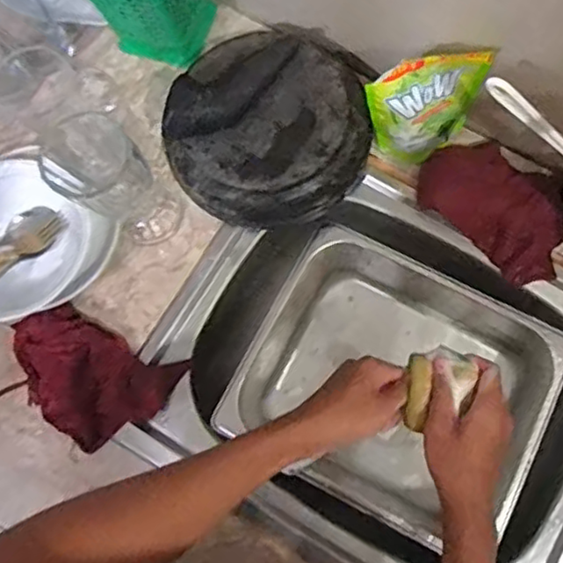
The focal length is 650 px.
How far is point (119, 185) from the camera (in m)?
0.617
